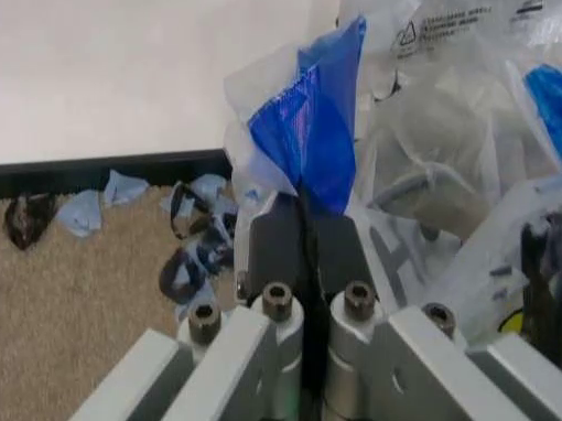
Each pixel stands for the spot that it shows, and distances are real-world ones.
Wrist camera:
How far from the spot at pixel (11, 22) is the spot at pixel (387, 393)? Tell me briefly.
Straight line: 41.0 centimetres.

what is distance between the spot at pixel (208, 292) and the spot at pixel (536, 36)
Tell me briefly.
46.7 centimetres

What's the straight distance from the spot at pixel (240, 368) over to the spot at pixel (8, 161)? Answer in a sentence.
It comes to 50.9 centimetres.

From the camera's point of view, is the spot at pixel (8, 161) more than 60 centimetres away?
nope

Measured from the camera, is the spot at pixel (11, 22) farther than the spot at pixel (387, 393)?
yep

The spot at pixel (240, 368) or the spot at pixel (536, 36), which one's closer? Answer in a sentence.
The spot at pixel (240, 368) sits closer.

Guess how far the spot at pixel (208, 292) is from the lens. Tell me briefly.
47.1 centimetres, roughly.

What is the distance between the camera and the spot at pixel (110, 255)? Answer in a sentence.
Its depth is about 47.0 centimetres.

